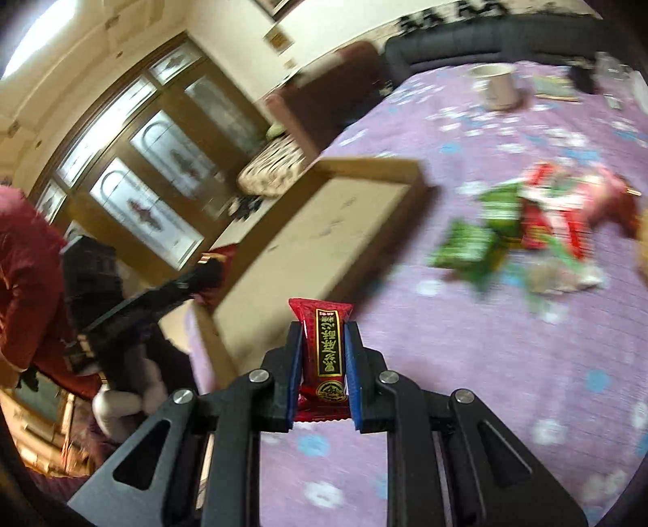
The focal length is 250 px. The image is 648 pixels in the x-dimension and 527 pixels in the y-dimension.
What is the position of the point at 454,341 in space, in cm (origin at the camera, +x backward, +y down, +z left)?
(-15.3, 5.2, -9.4)

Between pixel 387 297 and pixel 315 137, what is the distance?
1.324m

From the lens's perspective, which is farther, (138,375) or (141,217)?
(141,217)

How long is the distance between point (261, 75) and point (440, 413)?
3.239m

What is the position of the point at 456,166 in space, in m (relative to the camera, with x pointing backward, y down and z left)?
(-0.245, -0.120, -0.159)

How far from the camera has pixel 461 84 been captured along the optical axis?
36.2 cm

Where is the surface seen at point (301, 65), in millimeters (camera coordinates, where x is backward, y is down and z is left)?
(-1822, -1966, 194)

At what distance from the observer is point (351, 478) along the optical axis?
128 mm

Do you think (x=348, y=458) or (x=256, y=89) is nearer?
(x=348, y=458)

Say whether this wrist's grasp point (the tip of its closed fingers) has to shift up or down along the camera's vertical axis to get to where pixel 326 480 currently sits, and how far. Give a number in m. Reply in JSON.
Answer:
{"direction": "down", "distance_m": 0.120}

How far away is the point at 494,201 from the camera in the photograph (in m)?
0.158

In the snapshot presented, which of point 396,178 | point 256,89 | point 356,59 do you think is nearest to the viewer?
point 396,178

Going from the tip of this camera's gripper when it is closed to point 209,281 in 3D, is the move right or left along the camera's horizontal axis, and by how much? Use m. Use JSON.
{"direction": "left", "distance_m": 0.099}

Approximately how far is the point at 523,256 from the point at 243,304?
0.318m

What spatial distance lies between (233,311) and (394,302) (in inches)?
8.71

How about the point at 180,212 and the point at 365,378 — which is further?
the point at 180,212

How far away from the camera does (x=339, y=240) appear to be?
28.2cm

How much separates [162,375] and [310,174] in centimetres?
34.6

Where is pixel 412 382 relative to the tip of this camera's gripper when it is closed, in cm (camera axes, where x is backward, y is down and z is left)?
(5.7, 0.1, -2.9)

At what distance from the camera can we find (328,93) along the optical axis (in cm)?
119.6

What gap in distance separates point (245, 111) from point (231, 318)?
3.301 m

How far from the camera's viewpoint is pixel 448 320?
0.540ft

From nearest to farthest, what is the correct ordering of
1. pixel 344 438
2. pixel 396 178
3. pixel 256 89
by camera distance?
pixel 344 438, pixel 396 178, pixel 256 89

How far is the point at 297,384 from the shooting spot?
8.1 cm

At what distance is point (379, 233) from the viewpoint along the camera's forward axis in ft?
0.717

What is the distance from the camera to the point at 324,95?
3.895 ft

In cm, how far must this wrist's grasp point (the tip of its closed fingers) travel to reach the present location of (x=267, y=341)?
14.1
